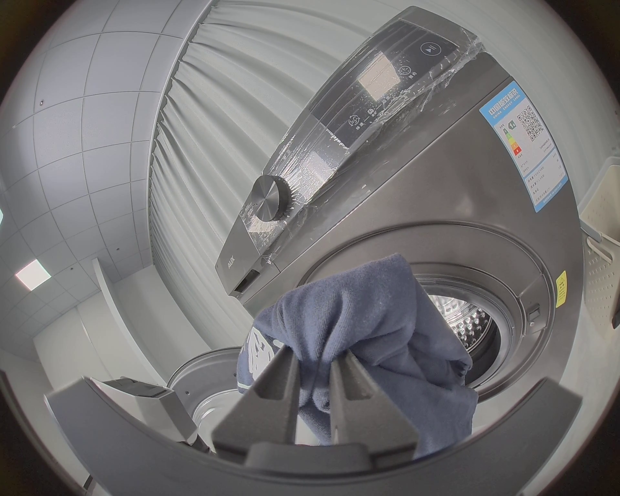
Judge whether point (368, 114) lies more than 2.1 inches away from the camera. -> yes
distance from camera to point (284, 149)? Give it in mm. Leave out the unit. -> 183
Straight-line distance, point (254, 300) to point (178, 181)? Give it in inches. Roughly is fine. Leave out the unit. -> 64
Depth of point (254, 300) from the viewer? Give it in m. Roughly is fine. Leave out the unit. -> 0.35
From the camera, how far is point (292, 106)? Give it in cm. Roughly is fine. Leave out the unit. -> 62
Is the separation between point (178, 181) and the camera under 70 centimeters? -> no
